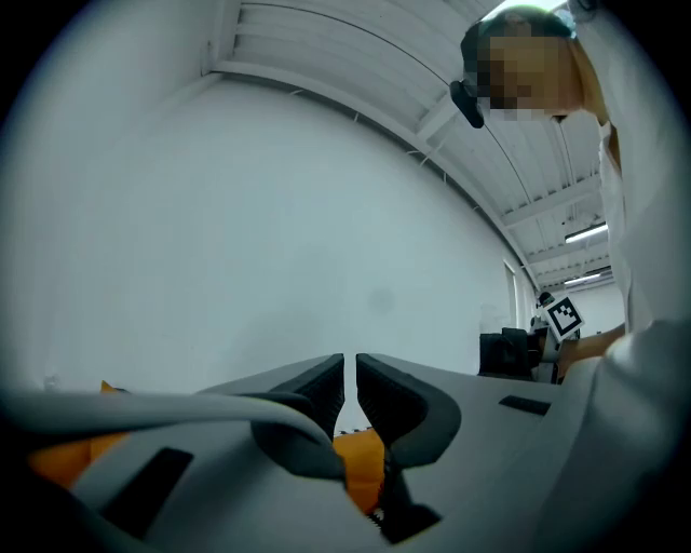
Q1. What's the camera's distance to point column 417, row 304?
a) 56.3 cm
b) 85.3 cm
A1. b

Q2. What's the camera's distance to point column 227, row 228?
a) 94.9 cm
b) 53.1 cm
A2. b

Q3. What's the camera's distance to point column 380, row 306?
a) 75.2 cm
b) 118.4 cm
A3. a

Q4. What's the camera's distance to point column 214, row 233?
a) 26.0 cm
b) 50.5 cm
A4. b

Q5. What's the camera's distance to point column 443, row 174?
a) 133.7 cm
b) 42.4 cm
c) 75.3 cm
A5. a

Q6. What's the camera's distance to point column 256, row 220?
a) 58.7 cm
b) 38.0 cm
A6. a

